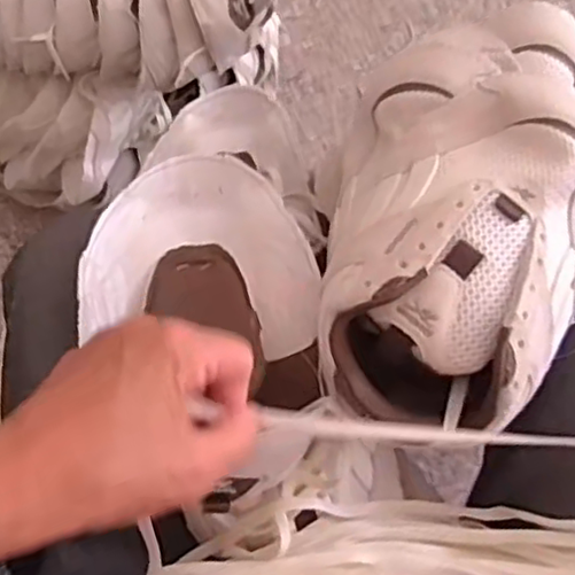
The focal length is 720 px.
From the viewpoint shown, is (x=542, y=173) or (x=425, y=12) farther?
(x=425, y=12)

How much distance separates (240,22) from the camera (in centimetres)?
66.6

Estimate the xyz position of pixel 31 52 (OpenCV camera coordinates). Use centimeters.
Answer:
(-25.4, -23.3, 67.8)

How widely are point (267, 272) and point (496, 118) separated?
16.5cm

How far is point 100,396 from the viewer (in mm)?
270

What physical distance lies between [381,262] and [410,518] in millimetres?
175

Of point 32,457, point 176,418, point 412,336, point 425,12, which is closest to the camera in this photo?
point 32,457

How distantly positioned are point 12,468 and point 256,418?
12.1 cm

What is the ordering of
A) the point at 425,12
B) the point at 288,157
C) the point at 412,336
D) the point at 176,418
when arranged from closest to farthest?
the point at 176,418 → the point at 412,336 → the point at 288,157 → the point at 425,12

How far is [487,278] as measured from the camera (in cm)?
38.6

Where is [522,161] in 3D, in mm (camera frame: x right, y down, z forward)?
(128, -70, 401)

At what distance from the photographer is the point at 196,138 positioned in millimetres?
630

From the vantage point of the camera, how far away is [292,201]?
1.838ft

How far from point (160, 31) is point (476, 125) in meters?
0.37

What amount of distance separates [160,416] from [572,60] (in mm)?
321

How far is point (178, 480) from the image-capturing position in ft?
0.93

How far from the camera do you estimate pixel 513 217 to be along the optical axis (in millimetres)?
396

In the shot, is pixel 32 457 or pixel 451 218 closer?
pixel 32 457

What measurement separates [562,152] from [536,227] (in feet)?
0.14

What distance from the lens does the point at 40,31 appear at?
65.8cm

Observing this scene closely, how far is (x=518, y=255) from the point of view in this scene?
0.39 meters

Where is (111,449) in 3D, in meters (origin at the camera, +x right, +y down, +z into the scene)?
(-0.066, 0.059, 0.269)

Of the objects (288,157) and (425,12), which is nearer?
(288,157)
